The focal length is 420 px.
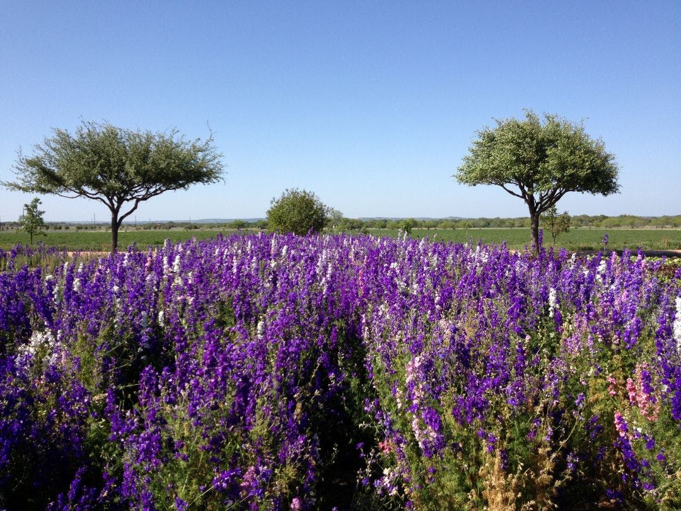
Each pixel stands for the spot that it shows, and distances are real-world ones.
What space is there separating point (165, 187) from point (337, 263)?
607 inches

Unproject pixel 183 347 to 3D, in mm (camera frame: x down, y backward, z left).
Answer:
(940, -4297, 1600)

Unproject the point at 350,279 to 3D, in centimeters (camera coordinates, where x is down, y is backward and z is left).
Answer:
(38, -670, -15)

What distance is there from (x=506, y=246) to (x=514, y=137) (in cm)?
1574

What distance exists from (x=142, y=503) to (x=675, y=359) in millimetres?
3741

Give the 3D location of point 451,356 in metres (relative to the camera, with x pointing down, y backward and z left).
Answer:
(0.79, -3.32, -0.87)

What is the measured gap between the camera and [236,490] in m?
2.47

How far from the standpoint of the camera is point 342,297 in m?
5.80

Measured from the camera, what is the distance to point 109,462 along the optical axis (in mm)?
2785

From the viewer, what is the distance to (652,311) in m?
4.81

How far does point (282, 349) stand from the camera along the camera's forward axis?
3469 mm

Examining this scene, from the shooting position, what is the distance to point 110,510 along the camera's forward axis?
2518 mm

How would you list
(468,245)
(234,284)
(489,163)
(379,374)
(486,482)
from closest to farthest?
(486,482) < (379,374) < (234,284) < (468,245) < (489,163)

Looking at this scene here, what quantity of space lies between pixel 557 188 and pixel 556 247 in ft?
14.3

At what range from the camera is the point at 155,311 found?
5.17 metres

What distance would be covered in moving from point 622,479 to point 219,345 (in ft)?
10.9

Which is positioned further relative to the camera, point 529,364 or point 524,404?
point 529,364

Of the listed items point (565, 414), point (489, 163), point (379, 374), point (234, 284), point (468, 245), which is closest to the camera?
point (565, 414)

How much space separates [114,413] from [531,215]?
2519 centimetres

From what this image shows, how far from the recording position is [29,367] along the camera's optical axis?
3705 mm

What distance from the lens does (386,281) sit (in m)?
5.90

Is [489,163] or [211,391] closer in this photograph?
[211,391]

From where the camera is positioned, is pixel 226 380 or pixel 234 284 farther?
pixel 234 284
